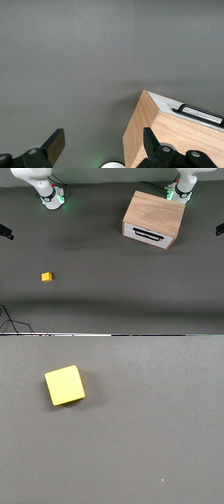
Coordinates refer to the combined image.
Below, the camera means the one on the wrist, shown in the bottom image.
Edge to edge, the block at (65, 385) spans 5.4 centimeters.
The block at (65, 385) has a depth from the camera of 50.1 centimeters.
